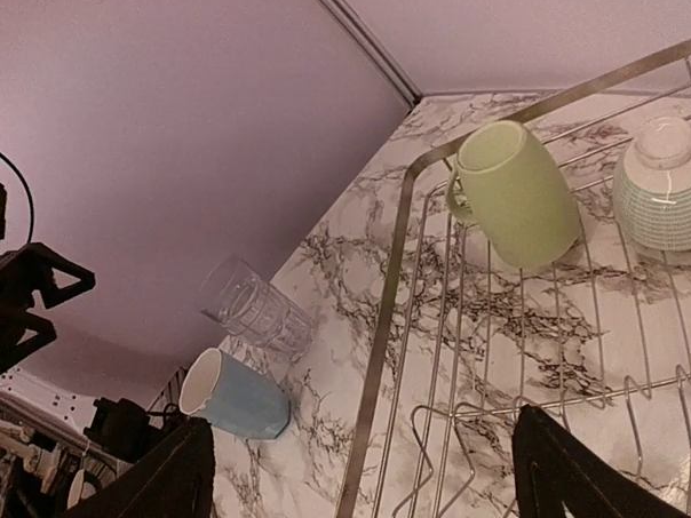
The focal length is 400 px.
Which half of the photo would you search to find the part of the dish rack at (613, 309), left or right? right
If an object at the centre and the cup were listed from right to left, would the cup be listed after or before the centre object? before
